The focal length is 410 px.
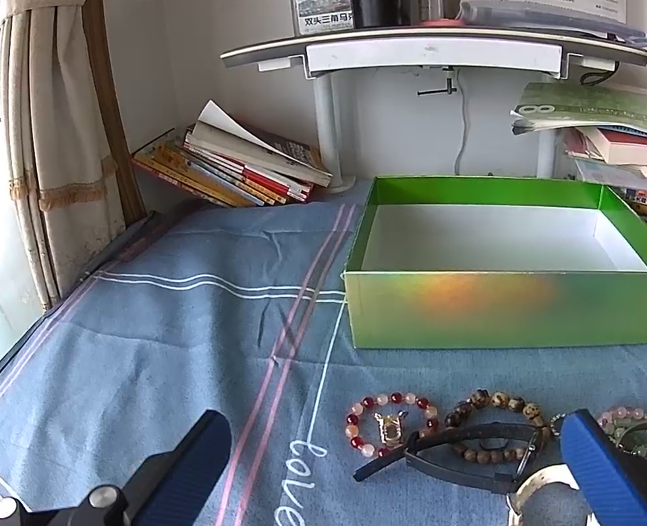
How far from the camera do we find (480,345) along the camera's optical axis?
29.1cm

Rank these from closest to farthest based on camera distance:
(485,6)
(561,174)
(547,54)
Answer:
(547,54), (485,6), (561,174)

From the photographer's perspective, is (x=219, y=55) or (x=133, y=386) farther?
(x=219, y=55)

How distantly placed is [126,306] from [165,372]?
146mm

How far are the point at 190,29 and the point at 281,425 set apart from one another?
69.2cm

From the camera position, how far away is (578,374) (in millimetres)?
251

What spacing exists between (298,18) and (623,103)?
421 millimetres

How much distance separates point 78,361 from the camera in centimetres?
36.0

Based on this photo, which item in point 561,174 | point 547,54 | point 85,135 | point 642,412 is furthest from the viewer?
point 561,174

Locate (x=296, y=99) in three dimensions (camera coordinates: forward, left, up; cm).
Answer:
(66.4, 5.5, 28.2)

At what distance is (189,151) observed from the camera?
594mm

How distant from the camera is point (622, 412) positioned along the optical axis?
0.205m

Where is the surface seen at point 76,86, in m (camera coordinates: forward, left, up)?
(0.446, 0.351, 0.246)

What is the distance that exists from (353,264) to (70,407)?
289mm

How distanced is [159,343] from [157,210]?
0.353 metres

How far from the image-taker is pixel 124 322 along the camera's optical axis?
0.407 metres

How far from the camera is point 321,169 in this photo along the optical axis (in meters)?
0.624

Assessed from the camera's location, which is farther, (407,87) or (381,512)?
(407,87)

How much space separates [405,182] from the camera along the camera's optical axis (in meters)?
0.441

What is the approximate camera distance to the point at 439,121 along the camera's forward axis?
2.067 feet

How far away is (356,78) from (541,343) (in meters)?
0.523

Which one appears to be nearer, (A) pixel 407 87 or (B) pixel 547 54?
(B) pixel 547 54

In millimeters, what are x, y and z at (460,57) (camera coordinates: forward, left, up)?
(326, -118, 194)
